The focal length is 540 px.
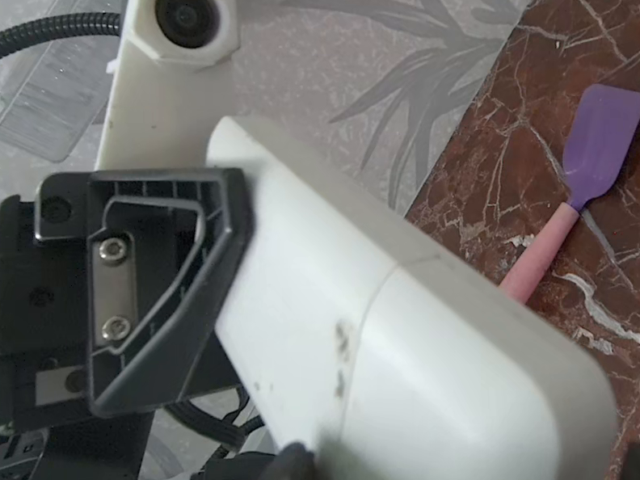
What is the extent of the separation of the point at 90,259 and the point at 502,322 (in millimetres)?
140

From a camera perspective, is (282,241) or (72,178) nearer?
(282,241)

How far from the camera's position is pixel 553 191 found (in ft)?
1.482

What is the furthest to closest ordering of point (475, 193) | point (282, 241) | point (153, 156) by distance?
point (475, 193) > point (153, 156) > point (282, 241)

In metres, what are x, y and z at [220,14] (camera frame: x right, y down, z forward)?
(-0.035, -0.079, 0.209)

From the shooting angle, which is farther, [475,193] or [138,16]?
[475,193]

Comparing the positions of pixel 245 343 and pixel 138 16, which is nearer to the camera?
pixel 245 343

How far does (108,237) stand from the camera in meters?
0.183

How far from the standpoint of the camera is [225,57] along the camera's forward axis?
8.34 inches

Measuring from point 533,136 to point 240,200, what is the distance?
0.442 meters

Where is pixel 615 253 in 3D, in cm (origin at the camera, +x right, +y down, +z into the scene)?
(21.7, 1.2, 37.2)

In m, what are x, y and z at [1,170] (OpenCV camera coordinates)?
(-0.305, -0.073, 0.642)

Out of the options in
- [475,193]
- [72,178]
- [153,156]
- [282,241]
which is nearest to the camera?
[282,241]

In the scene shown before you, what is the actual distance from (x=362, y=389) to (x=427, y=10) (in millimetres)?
650

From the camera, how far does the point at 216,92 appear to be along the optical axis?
222mm

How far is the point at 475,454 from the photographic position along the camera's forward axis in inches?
2.77

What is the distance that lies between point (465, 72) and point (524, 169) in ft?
0.817

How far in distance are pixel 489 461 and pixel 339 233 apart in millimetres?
45

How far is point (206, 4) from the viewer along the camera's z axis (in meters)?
0.209

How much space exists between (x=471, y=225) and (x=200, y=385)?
41.0cm

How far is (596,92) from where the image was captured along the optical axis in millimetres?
408

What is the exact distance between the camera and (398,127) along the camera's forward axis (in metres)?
0.711

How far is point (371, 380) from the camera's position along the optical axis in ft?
0.291
